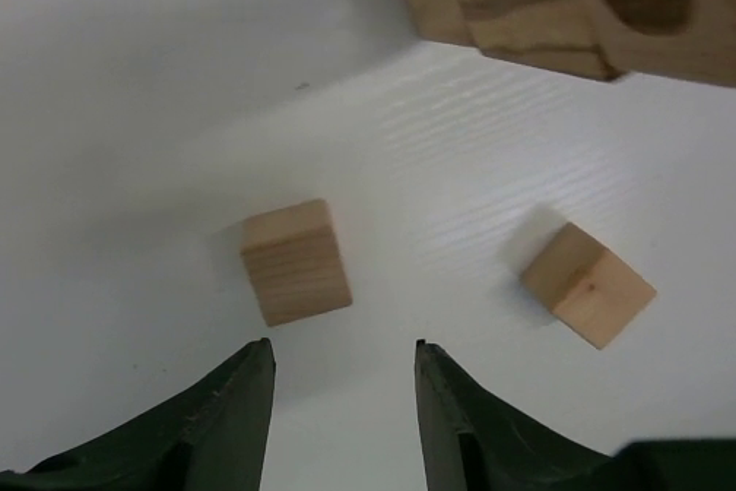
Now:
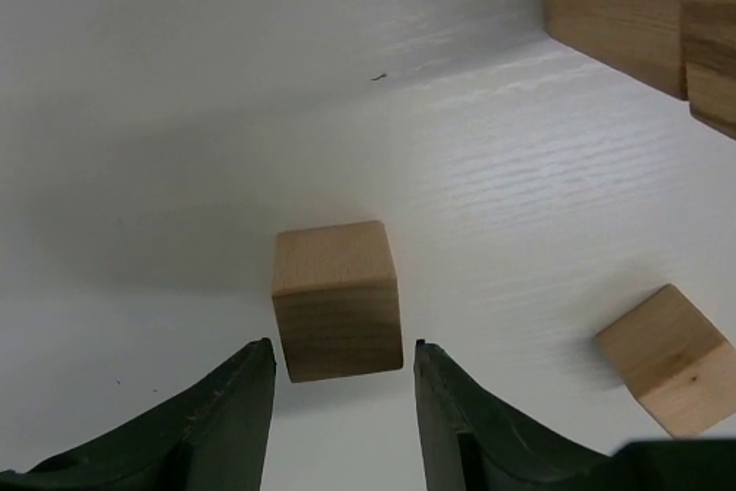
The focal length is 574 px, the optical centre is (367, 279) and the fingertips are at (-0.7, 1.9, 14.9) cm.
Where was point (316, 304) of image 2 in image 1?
[273, 255]
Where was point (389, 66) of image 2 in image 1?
[310, 77]
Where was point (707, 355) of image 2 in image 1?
[597, 265]
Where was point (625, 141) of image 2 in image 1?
[505, 111]
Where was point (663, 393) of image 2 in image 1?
[571, 303]
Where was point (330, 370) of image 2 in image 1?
[295, 311]
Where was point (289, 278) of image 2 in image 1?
[254, 240]
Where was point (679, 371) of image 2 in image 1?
[578, 282]
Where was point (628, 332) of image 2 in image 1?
[543, 266]
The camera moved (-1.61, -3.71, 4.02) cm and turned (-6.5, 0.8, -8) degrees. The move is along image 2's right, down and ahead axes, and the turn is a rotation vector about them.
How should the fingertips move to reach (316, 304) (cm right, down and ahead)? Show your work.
Same point in image 1: (273, 255)
Lens distortion: small
Without the rotation = (273, 255) rotated by (6.5, -0.8, 8) degrees = (272, 176)
Disparity in y = 176 - 304 = -128 px
Pixels from centre = 176 - 279 = -103 px
Depth = (focal length × move down - pixels from centre × move ahead) / disparity = (574 × (-3.71) - (-103) × 4.02) / (-128) = (-2129.54 - (-414.06)) / (-128) = -1715.48 / (-128) = 13.4 cm
Right of the camera = (x - centre x) × depth / focal length = (316 - 367) × 13.4 / 574 = -1.2 cm
Down from the camera = (y - centre y) × depth / focal length = (304 - 279) × 13.4 / 574 = 0.6 cm
Offset = (right, down, depth) - fingertips = (-1.2, 0.6, 13.4) - (-0.7, 1.9, 14.9) = (-0.5, -1.3, -1.5) cm
Would closing now pinch that exact spot? no
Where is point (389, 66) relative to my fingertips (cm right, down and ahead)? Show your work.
Same point in image 1: (310, 77)
Lens distortion: small
Without the rotation = (310, 77) rotated by (6.5, -0.8, 8) degrees = (334, -7)
Disparity in y = -7 - 66 = -73 px
Pixels from centre = -7 - 279 = -286 px
Depth = (focal length × move down - pixels from centre × move ahead) / disparity = (574 × (-3.71) - (-286) × 4.02) / (-73) = (-2129.54 - (-1149.72)) / (-73) = -979.82 / (-73) = 13.4 cm
Right of the camera = (x - centre x) × depth / focal length = (389 - 367) × 13.4 / 574 = 0.5 cm
Down from the camera = (y - centre y) × depth / focal length = (66 - 279) × 13.4 / 574 = -5.0 cm
Offset = (right, down, depth) - fingertips = (0.5, -5.0, 13.4) - (-0.7, 1.9, 14.9) = (1.2, -6.9, -1.5) cm
Would closing now pinch that exact spot? no
